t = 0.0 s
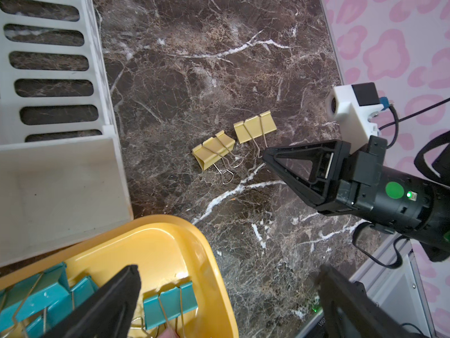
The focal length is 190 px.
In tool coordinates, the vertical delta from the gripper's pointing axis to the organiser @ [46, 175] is 0.007 metres up.
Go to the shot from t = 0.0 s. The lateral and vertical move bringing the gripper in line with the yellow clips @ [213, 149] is 0.018 metres left and 0.004 metres up.
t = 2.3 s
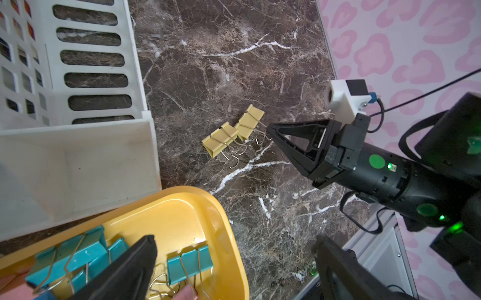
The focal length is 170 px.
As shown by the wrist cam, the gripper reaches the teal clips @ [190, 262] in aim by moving down.
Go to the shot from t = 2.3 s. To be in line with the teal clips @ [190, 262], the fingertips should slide 0.054 metres left.
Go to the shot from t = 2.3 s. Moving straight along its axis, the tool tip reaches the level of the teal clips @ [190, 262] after 0.062 metres.
